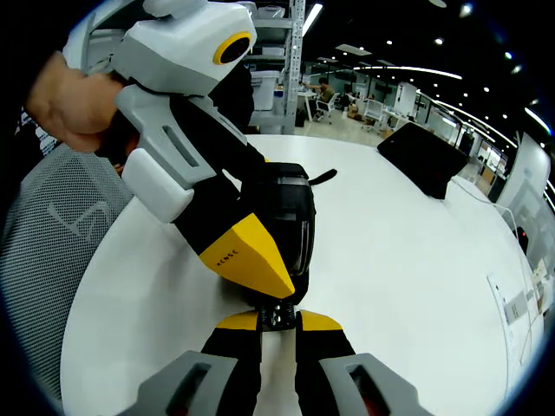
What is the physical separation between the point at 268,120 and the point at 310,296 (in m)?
0.959

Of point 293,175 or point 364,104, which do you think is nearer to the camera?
point 293,175

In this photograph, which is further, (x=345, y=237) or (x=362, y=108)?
(x=362, y=108)

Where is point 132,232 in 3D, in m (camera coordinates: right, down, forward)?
(-0.187, 0.015, 0.178)

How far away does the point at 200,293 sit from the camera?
0.452ft

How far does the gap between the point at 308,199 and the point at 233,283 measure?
3.92 inches

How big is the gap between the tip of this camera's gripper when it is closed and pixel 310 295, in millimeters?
29

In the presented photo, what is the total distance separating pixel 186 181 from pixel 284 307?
0.317 ft

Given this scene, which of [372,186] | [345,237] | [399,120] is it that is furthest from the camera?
[399,120]

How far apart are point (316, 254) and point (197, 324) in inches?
5.03

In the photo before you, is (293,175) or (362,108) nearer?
(293,175)

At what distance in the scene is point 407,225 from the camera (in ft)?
0.719

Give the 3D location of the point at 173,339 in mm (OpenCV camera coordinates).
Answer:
(-82, 92, 104)

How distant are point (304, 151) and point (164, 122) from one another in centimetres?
34.9

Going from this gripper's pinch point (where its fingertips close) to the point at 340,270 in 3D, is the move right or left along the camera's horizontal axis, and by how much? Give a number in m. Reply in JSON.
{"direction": "right", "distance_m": 0.054}

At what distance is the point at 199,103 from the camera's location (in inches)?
4.01

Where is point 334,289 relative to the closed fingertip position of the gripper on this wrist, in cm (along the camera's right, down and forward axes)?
(4.4, -0.1, 2.4)

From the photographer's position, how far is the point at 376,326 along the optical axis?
12.2cm

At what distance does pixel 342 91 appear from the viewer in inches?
172.65

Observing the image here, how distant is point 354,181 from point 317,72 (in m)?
6.103

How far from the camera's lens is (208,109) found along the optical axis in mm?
113

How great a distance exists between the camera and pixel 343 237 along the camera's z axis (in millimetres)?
197

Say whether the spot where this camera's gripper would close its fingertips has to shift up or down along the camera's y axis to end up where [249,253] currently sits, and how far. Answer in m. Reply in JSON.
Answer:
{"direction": "up", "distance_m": 0.048}

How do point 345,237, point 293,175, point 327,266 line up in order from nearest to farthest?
1. point 293,175
2. point 327,266
3. point 345,237

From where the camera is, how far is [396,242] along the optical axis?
0.195 metres

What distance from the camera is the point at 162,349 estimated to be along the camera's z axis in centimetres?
9.4

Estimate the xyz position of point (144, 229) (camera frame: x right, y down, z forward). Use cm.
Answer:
(-16.9, 1.0, 18.4)
